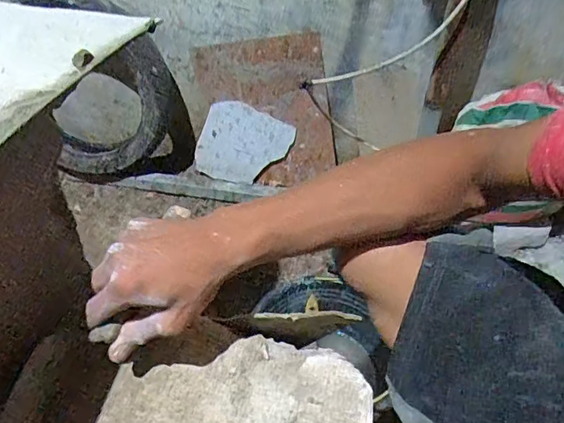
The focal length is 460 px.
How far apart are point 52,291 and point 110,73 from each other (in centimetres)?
103.8

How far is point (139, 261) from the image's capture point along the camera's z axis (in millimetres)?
364

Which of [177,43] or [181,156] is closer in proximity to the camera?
[177,43]

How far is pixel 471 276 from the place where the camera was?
415 millimetres

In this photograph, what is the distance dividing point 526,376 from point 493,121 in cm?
70.8

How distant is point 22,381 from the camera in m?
0.356

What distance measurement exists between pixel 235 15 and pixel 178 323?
0.982 metres

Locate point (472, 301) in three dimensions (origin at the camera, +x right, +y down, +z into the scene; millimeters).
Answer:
(172, 82, 416)

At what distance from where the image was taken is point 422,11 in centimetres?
100.6

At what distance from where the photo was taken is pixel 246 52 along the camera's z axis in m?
1.174

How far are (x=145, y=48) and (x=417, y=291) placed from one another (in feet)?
3.541

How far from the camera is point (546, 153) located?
320mm

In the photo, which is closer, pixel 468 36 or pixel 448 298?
pixel 448 298

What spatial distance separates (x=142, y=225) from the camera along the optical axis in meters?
0.398

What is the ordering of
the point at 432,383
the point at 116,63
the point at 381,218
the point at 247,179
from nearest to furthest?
the point at 381,218, the point at 432,383, the point at 116,63, the point at 247,179

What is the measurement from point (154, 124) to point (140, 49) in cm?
20.0

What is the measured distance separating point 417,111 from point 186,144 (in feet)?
2.321

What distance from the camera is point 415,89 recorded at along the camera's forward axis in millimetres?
1203

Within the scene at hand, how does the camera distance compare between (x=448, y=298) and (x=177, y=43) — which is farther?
(x=177, y=43)

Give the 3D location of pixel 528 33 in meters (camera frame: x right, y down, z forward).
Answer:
(0.470, -0.339, 0.875)

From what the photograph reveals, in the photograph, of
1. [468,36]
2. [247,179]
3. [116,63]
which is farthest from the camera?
[247,179]

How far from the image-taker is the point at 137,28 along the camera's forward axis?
19.46 inches

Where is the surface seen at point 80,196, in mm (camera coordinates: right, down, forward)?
(-575, -42, 1308)
